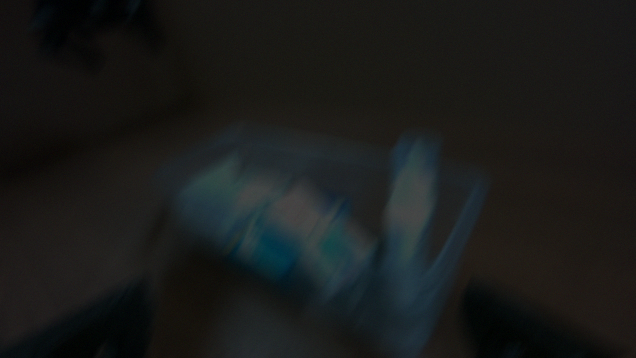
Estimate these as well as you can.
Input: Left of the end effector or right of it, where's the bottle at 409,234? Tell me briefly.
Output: Right, judging by the image.
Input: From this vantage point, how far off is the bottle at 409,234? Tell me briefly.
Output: Approximately 23.0 cm.
